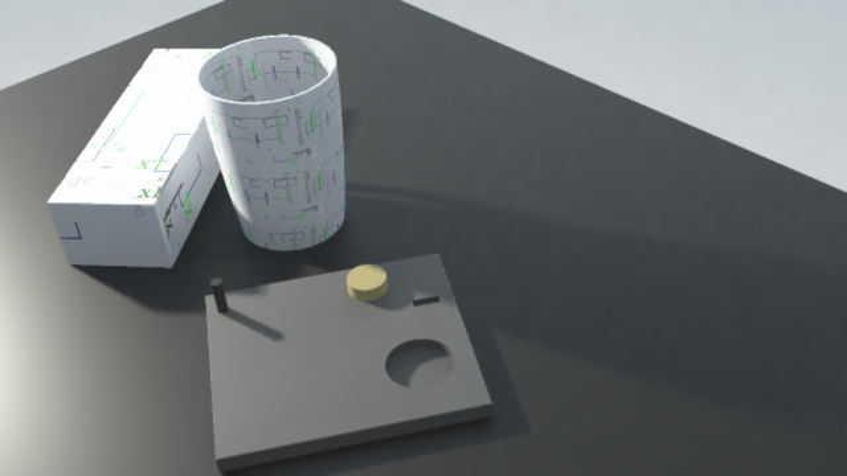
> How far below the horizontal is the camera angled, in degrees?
about 38 deg
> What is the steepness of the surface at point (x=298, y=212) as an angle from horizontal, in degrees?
about 84 deg
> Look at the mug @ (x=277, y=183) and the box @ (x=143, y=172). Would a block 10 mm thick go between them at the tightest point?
yep
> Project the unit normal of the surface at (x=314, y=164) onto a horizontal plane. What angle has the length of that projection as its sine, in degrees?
about 86 deg
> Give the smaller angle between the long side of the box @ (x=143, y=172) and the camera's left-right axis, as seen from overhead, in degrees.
about 83 deg
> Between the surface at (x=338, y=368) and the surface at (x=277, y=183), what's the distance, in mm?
about 146 mm
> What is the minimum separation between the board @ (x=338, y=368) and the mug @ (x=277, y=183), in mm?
about 44 mm
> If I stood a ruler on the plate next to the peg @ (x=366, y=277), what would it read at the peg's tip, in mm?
about 10 mm
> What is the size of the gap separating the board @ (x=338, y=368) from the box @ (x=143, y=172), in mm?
about 56 mm
